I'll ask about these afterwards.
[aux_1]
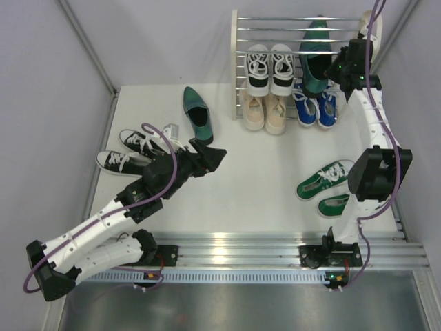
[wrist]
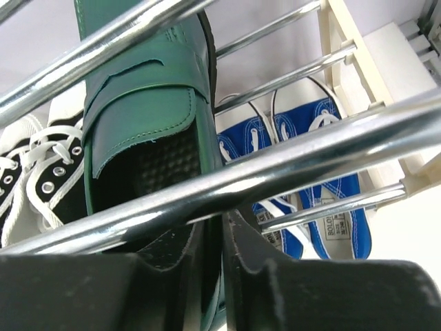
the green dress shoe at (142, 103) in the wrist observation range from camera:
0.134 metres
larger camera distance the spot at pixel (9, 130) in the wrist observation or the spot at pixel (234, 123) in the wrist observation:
the spot at pixel (234, 123) in the wrist observation
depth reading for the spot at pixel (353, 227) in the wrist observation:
0.288 metres
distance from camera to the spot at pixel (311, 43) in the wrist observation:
0.338 metres
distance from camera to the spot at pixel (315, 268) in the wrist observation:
0.033 metres
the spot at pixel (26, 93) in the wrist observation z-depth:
0.123 metres
